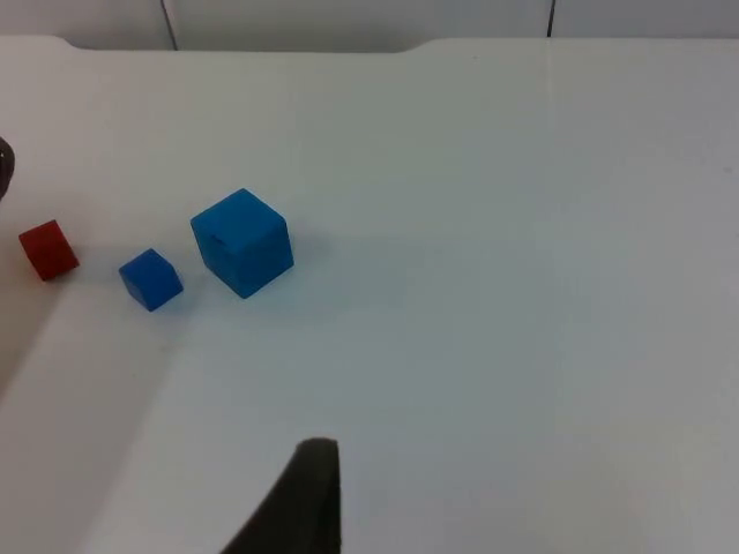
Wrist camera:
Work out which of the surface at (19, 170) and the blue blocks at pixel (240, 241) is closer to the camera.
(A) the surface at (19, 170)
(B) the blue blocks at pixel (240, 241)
(B) the blue blocks at pixel (240, 241)

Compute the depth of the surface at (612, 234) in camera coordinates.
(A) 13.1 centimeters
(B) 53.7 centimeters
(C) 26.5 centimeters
(B) 53.7 centimeters

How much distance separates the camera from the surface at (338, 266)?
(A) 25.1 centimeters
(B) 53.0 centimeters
(B) 53.0 centimeters

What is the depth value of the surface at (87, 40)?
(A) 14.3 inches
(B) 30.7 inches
(B) 30.7 inches

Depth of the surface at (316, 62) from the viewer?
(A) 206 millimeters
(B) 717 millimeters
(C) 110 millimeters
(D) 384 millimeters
(B) 717 millimeters

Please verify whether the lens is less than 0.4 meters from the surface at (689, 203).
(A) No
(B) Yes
(A) No

